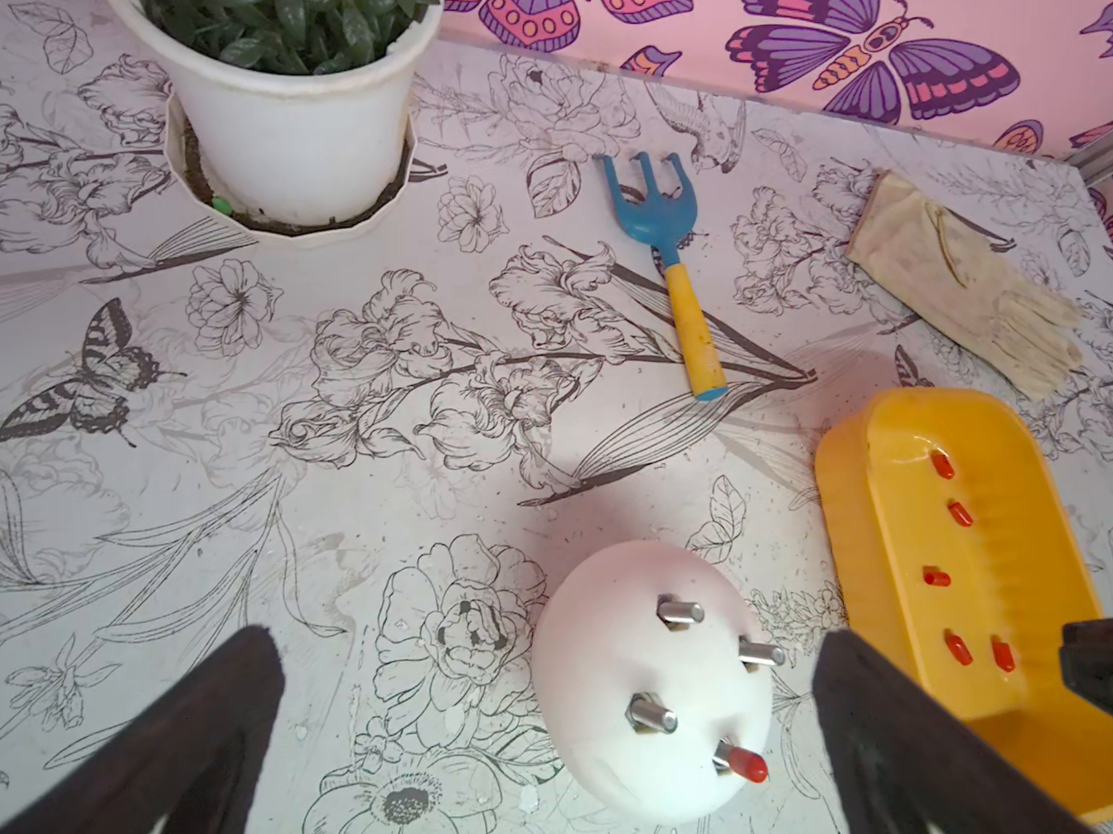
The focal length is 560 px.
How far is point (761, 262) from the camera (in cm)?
49.6
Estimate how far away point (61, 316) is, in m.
0.33
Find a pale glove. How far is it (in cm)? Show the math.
Location: (934, 263)
Edge pixels: (865, 211), (1074, 368)
Apparent span = √((1074 − 865)² + (368 − 211)²) = 261 px
Physical span ≈ 24.9 cm
Distance = focal length × physical span / apparent span = 560 × 24.9 / 261 = 53.4 cm
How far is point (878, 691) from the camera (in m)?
0.08
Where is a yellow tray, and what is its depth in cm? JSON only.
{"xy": [1017, 591], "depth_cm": 41.6}
